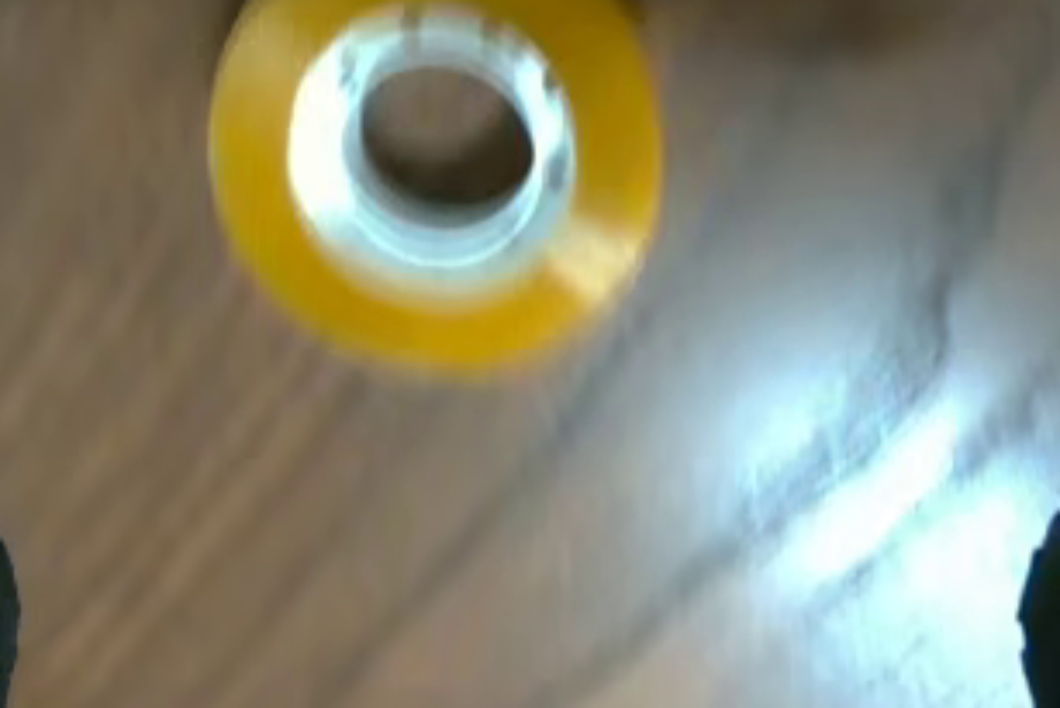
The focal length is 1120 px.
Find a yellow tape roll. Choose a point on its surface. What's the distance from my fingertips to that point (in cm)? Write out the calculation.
Where the fingertips would meet: at (501, 603), depth ≈ 9.5 cm
Yellow tape roll: at (440, 288), depth ≈ 14.1 cm
Ahead = object depth − fingertip depth = 14.1 − 9.5 = 4.6 cm
Right of the fingertips ≈ -0.8 cm
Down from the fingertips ≈ -2.3 cm
Straight-line distance = √(ahead² + right² + down²) = √(4.6² + (-0.8)² + (-2.3)²) = 5.2 cm
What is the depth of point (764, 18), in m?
0.143
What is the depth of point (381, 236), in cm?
14.3
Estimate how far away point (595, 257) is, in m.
0.139
